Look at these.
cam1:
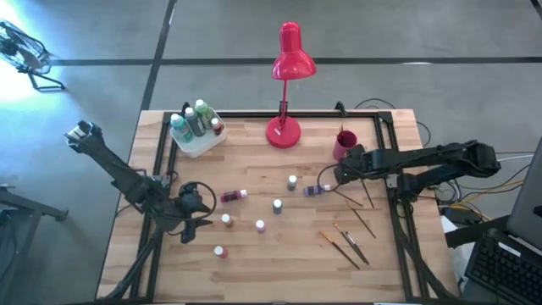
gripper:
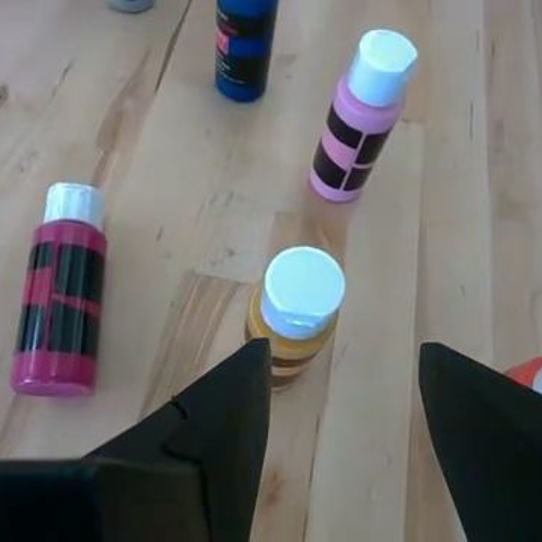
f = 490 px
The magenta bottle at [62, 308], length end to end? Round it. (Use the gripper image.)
10 centimeters
